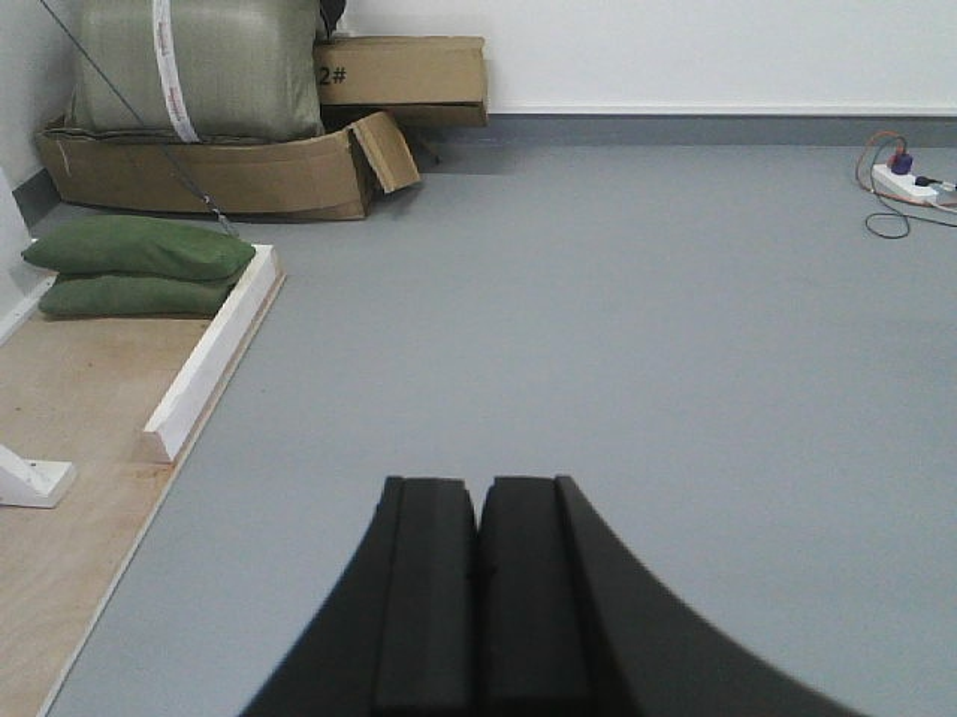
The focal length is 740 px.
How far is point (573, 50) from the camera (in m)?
2.352
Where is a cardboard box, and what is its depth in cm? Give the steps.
Pixel: (429, 82)
Edges: (400, 38), (400, 123)
Size in the image = 123 − 38 = 85 px
Real size ≈ 25.6 cm
Depth = focal length × real size / size in the image = 740 × 25.6 / 85 = 222.9 cm
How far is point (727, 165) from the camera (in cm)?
237.7
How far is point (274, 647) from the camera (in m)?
1.080
